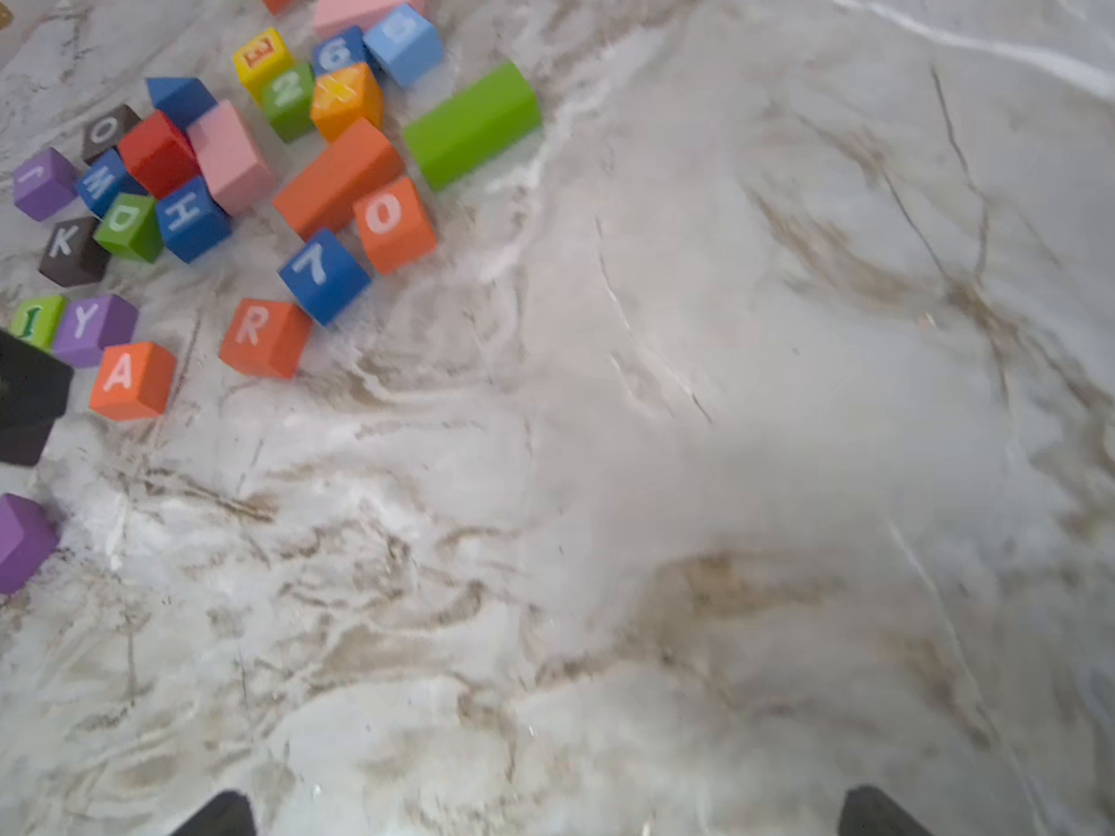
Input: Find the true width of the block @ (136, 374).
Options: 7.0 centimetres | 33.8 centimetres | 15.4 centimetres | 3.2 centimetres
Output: 3.2 centimetres
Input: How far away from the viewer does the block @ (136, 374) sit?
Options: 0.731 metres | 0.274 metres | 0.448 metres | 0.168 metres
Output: 0.274 metres
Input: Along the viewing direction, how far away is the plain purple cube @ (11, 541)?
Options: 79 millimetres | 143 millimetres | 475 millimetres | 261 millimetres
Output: 261 millimetres
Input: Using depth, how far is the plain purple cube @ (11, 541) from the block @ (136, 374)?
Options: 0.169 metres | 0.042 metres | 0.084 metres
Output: 0.084 metres
